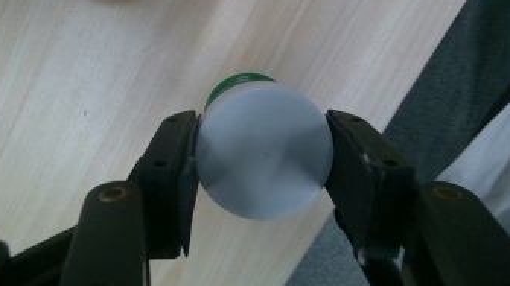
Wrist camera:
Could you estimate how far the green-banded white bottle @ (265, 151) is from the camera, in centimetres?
9.3 cm

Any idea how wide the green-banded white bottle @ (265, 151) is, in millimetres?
39 mm

